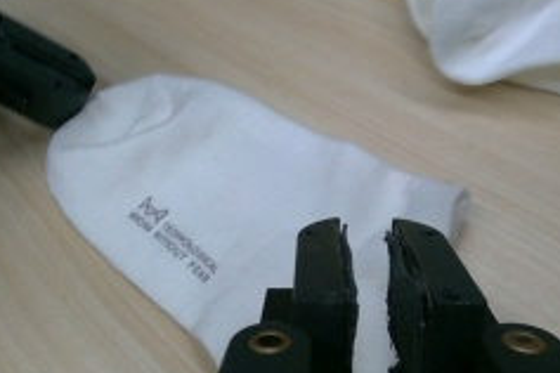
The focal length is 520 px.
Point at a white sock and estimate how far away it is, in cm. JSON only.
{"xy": [194, 178], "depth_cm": 18.8}
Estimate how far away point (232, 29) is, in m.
0.24
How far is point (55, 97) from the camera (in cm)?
20.2
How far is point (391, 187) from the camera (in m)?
0.17
